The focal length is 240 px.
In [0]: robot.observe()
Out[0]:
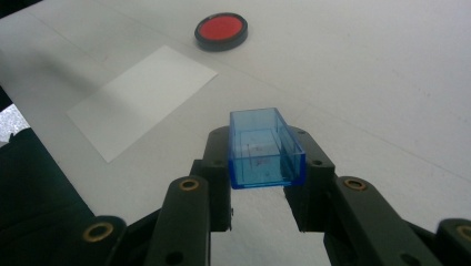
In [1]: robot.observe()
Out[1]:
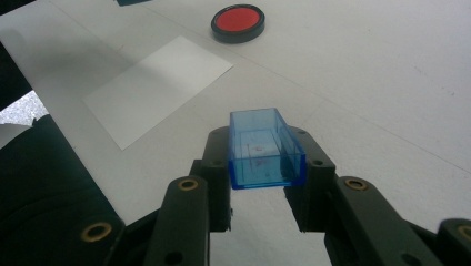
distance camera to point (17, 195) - 22 centimeters.
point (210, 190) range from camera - 8 centimeters.
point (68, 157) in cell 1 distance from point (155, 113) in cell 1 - 9 centimeters.
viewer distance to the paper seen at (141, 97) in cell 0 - 27 centimeters.
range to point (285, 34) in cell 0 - 30 centimeters.
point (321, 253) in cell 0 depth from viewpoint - 16 centimeters.
